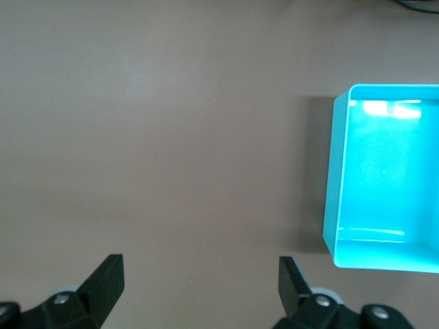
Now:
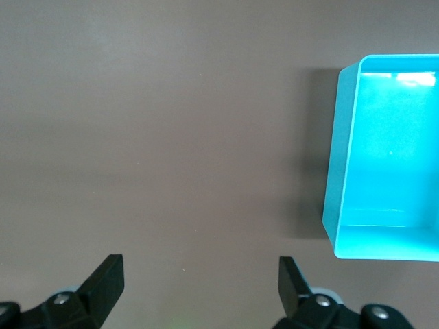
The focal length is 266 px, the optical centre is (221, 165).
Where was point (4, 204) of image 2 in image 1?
[29, 212]
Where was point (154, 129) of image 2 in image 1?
[170, 146]
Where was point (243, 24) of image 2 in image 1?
[250, 59]
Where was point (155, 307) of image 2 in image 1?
[160, 320]
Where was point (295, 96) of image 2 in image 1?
[296, 119]
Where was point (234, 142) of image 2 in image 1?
[241, 160]
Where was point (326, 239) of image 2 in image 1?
[327, 253]
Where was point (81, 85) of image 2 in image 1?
[110, 107]
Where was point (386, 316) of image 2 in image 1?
on the gripper
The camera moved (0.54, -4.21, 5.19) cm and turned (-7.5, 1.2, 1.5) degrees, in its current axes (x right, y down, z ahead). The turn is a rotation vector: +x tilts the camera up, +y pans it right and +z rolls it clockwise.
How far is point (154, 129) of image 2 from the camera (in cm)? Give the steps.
Match in image 1: (170, 146)
Lens distortion: small
Without the rotation = (170, 146) rotated by (7.5, -1.2, -1.5) degrees = (162, 112)
Shift in y = 112 - 129 = -17 px
Pixels from centre = 112 - 165 = -53 px
Depth = (focal length * move down - pixels from centre * move ahead) / shift = (266 * (-4.21) - (-53) * 5.19) / (-17) = (-1119.86 - (-275.07)) / (-17) = -844.79 / (-17) = 49.7 cm
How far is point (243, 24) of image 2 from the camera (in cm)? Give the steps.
Match in image 1: (250, 59)
Lens distortion: small
Without the rotation = (250, 59) rotated by (7.5, -1.2, -1.5) degrees = (243, 16)
Shift in y = 16 - 24 = -8 px, too small to triangulate
Depth by eye ~ 44.9 cm
